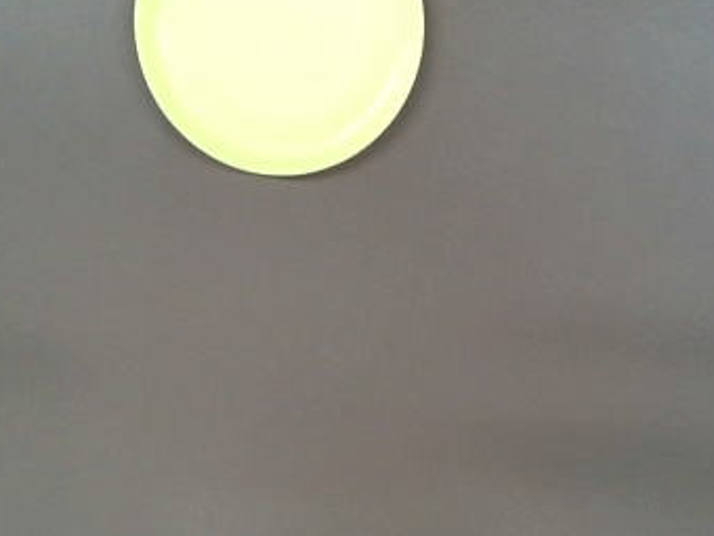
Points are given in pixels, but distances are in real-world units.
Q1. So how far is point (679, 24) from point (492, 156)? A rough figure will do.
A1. Approx. 0.15 metres

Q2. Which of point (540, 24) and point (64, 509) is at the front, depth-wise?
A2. Point (540, 24)

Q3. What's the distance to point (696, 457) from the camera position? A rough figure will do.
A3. Approx. 0.60 metres

